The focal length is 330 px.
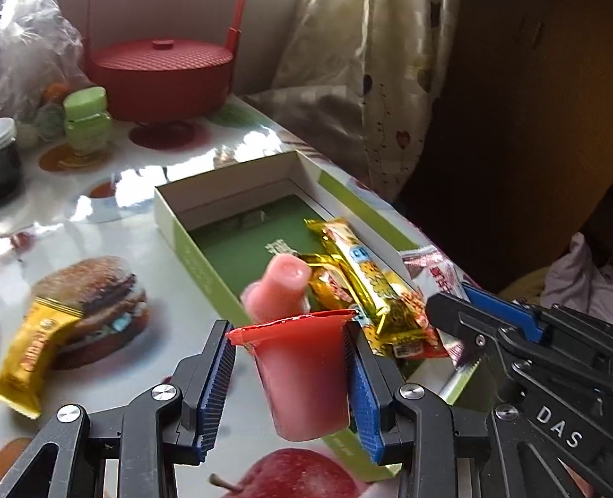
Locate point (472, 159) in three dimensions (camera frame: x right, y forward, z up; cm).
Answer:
(47.8, 82.5, 25.2)

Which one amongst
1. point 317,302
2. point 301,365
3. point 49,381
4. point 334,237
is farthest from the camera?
point 334,237

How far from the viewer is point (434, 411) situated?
7.0 centimetres

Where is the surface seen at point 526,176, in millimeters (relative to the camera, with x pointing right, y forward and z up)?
(611, 737, 197)

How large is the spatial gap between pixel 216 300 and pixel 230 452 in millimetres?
95

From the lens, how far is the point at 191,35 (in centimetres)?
49.9

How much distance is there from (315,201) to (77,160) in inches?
10.23

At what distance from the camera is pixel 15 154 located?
221 millimetres

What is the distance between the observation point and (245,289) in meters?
0.223

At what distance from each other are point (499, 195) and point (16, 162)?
1037mm

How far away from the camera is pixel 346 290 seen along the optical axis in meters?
0.218

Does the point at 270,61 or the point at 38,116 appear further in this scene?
the point at 270,61

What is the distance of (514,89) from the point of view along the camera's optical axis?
65.6cm

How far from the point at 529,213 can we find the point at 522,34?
49.7 centimetres

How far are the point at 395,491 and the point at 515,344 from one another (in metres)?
0.114

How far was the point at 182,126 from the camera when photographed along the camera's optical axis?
368mm

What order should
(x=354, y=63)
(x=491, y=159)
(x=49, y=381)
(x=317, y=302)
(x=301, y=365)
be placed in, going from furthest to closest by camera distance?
1. (x=491, y=159)
2. (x=354, y=63)
3. (x=317, y=302)
4. (x=49, y=381)
5. (x=301, y=365)

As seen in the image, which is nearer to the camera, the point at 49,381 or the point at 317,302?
the point at 49,381

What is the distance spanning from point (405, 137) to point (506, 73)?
0.376m

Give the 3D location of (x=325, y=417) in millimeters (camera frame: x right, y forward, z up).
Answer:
(7, 97, -56)

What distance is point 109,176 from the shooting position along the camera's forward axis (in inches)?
10.68

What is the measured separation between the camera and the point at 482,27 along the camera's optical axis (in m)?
0.579

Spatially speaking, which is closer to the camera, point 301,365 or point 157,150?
point 301,365
